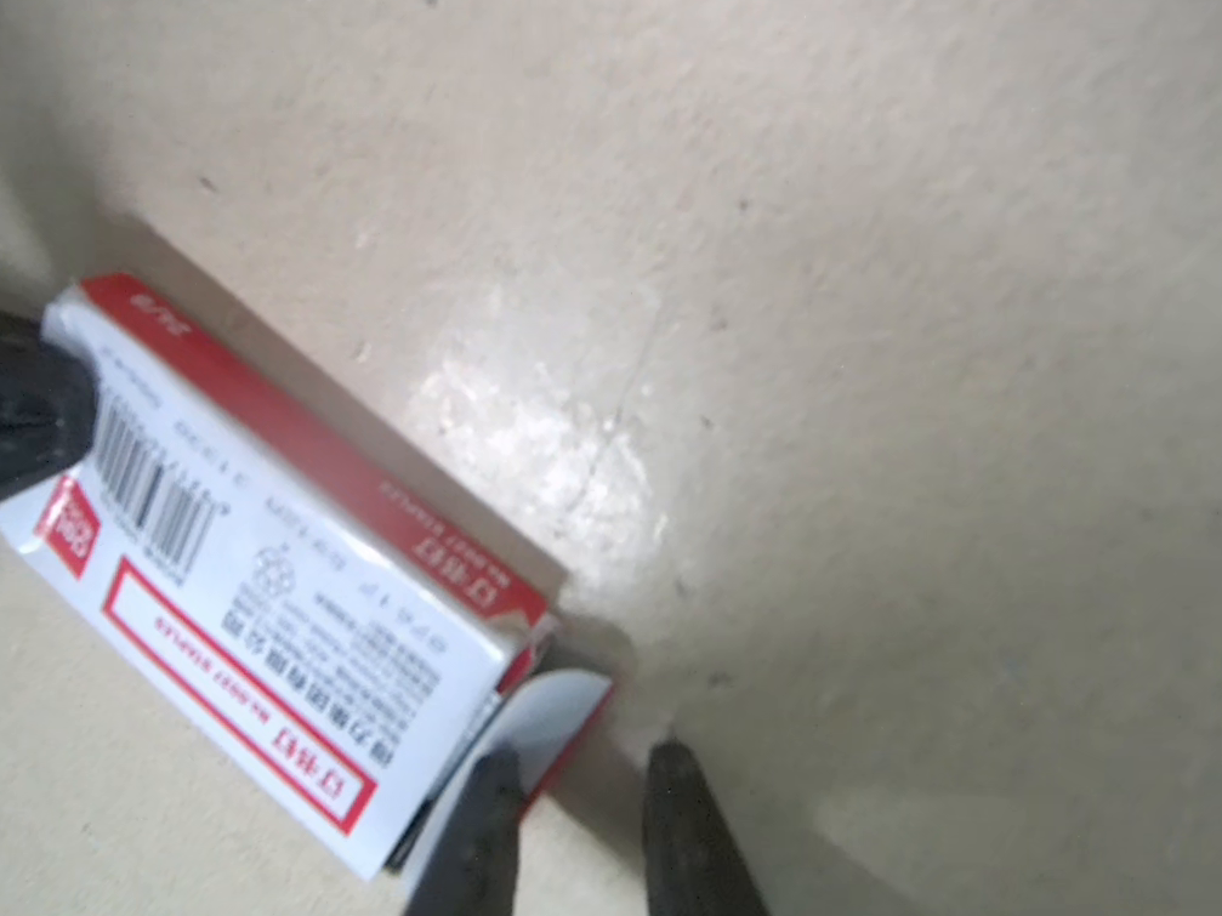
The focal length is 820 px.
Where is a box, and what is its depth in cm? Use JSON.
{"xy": [336, 631], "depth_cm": 9.6}
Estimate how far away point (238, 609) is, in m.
0.10
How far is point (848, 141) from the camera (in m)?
0.08
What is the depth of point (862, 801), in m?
0.09
